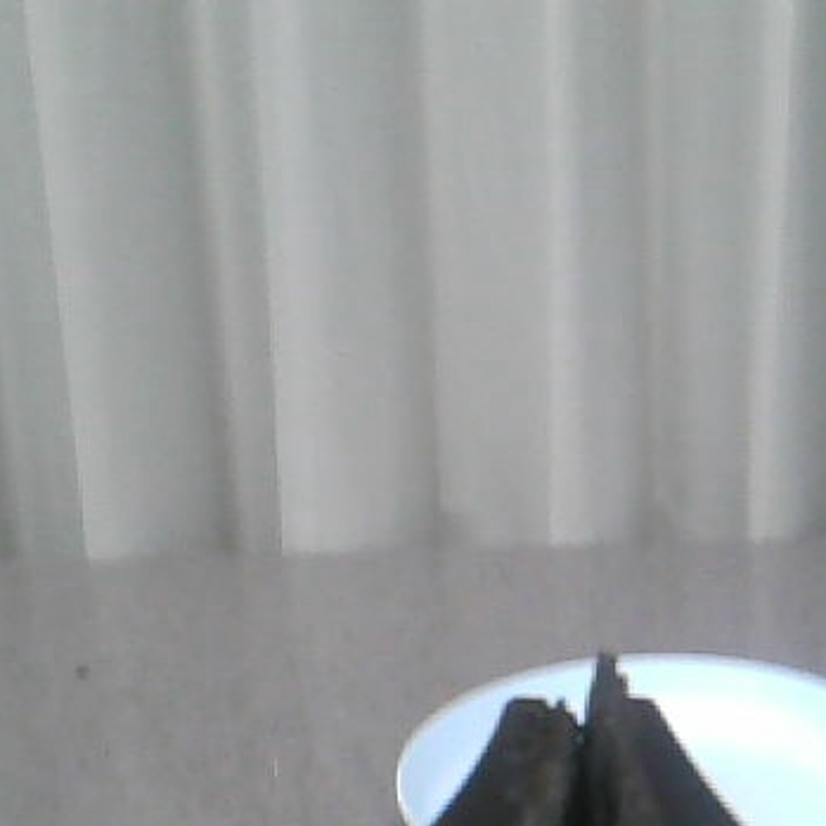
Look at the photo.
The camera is 20 centimetres above the tabletop.
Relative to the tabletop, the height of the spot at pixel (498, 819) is 15 centimetres.
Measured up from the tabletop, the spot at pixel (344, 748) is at 0 centimetres.
